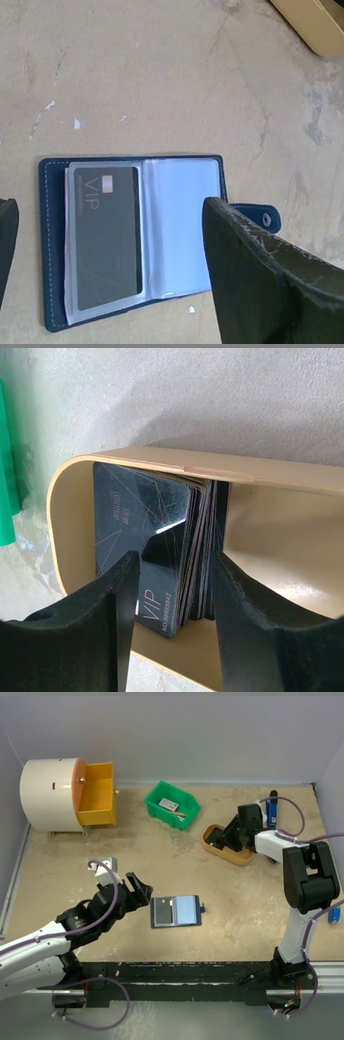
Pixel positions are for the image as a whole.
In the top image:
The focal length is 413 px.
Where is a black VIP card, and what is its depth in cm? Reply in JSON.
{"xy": [106, 235], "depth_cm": 26.2}
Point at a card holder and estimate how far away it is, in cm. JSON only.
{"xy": [52, 269], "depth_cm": 24.5}
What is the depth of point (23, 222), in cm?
24.6
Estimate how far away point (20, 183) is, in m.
0.248
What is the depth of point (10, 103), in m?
0.251
